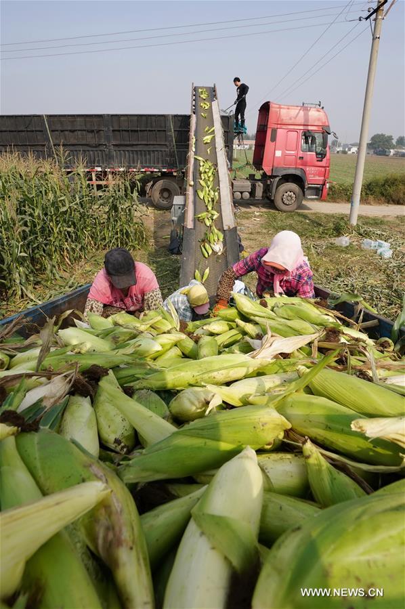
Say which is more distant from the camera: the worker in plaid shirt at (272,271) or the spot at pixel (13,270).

spot at pixel (13,270)

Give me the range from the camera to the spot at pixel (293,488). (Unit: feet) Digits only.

5.1

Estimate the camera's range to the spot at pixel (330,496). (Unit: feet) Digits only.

4.8

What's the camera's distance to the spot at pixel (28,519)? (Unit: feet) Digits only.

3.9

